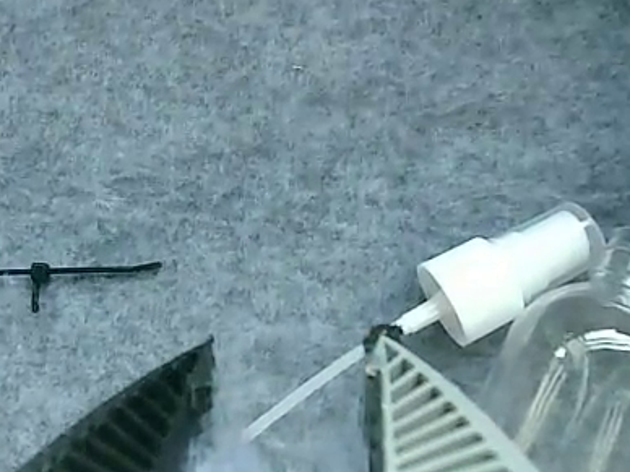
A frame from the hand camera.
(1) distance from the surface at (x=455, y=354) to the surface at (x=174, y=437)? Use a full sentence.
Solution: The vector from the surface at (x=455, y=354) to the surface at (x=174, y=437) has a length of 9.8 centimeters.
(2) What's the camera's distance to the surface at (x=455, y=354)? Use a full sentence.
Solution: By my estimate, the surface at (x=455, y=354) is 19.3 centimeters from the camera.
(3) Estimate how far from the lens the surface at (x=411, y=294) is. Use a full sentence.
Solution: By my estimate, the surface at (x=411, y=294) is 19.7 centimeters from the camera.
